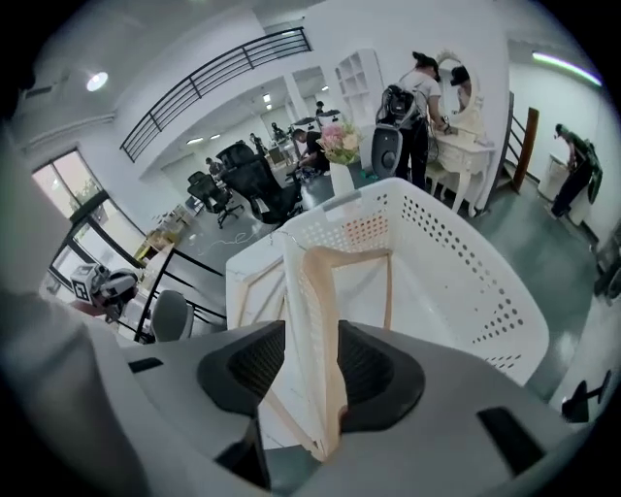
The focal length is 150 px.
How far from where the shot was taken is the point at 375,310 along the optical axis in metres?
0.317

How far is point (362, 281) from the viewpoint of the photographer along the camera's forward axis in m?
0.371

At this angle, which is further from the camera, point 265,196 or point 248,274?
point 265,196

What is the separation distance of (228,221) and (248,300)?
2856 millimetres

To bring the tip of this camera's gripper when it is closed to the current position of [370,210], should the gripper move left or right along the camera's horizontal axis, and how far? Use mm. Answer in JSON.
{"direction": "right", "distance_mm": 128}

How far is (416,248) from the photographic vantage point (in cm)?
27.5

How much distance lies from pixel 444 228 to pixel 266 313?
468 mm

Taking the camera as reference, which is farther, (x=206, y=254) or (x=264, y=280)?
(x=206, y=254)

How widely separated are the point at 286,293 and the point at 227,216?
10.584 ft

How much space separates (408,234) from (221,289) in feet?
6.405

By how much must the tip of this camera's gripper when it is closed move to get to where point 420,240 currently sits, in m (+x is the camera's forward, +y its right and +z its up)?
(0.148, 0.225, 0.073)

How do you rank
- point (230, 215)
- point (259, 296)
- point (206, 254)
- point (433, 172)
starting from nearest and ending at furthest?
point (259, 296) < point (433, 172) < point (206, 254) < point (230, 215)

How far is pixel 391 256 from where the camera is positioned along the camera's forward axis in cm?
37.6

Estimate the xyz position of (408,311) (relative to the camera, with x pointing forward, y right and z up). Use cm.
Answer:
(28.7, 22.0, -13.9)

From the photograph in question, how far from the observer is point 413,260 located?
30.1cm

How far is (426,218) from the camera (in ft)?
0.710

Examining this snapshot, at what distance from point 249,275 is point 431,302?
1.837 ft

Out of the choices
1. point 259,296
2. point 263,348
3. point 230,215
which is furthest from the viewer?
point 230,215

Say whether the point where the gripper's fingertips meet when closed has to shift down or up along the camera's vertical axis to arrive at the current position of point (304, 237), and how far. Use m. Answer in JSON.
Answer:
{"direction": "up", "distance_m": 0.079}

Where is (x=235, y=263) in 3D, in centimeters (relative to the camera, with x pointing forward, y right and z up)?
(61.1, -34.0, -5.9)

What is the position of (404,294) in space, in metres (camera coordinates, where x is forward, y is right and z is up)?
(0.311, 0.221, -0.106)

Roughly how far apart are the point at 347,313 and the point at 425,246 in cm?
22.9

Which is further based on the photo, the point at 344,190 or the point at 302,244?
the point at 344,190

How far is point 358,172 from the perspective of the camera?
7.658 feet

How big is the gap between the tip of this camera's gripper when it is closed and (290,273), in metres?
0.100

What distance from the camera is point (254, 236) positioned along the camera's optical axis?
207.8cm

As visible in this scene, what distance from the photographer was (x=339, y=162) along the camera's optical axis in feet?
1.322
